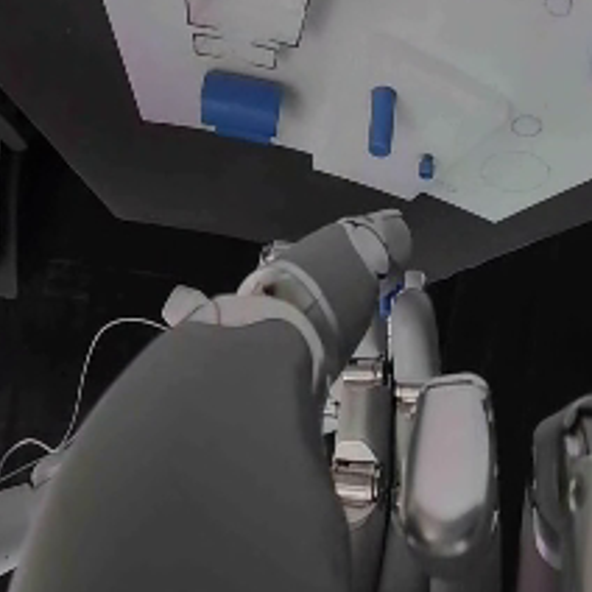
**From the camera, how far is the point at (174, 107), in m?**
Estimated at 0.319 meters.

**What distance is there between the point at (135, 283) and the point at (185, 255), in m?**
approx 0.198 meters

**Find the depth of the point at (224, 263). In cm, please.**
138.0 centimeters or so.

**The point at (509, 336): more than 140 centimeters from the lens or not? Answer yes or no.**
No

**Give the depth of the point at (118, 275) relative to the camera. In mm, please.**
Roughly 1298 millimeters from the viewpoint.

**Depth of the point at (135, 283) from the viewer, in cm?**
It's about 130.8 centimeters away.

